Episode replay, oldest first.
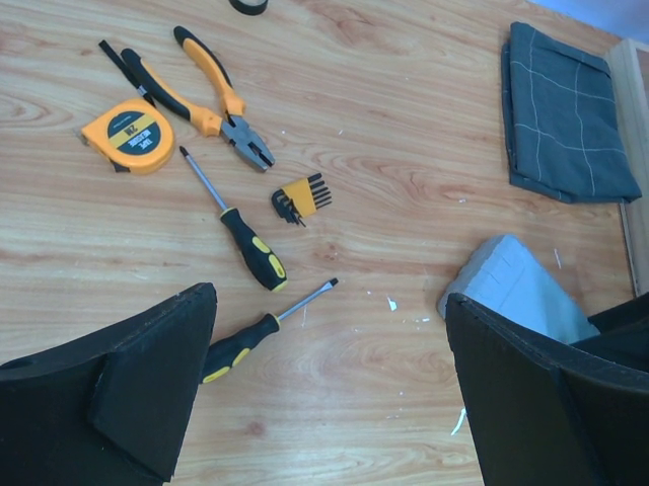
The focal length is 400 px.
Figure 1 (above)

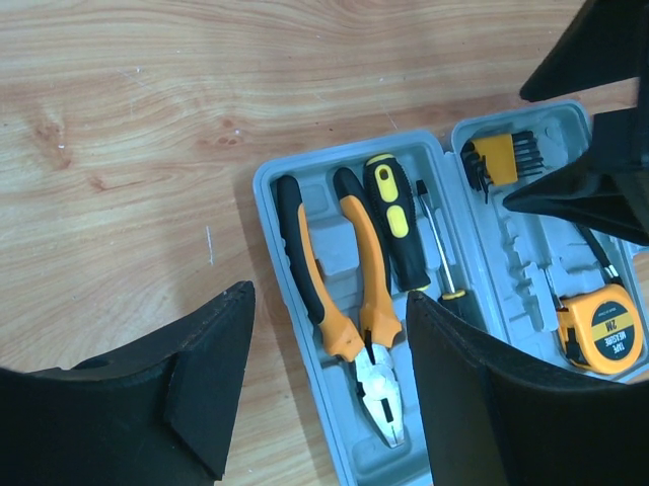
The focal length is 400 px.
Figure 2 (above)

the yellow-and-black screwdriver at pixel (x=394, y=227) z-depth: 0.231 meters
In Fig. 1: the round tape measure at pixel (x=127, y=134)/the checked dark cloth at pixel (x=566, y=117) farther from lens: the checked dark cloth
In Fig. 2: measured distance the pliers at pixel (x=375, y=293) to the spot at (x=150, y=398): 0.171 meters
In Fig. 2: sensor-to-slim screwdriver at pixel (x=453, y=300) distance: 0.240 meters
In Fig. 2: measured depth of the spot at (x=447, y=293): 0.247 meters
